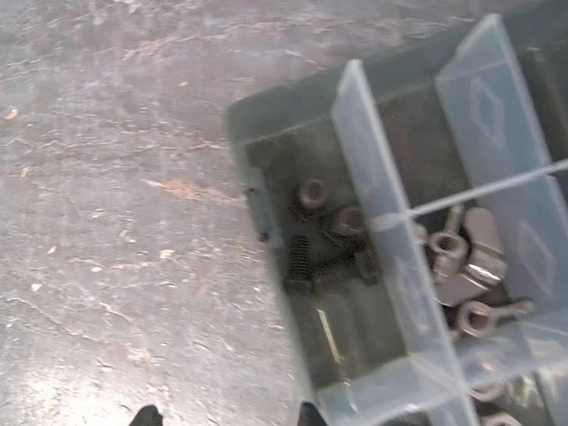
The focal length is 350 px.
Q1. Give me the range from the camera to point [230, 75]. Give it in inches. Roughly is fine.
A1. It's roughly 9in from the lens.

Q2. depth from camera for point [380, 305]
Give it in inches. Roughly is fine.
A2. The depth is 9in.

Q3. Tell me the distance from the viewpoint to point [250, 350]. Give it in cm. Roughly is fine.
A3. The depth is 21cm.

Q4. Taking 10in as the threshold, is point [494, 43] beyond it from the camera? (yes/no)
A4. No.

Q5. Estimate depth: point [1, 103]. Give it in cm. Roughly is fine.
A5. Maybe 22cm.

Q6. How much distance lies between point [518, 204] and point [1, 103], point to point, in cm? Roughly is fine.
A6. Somewhere around 32cm.

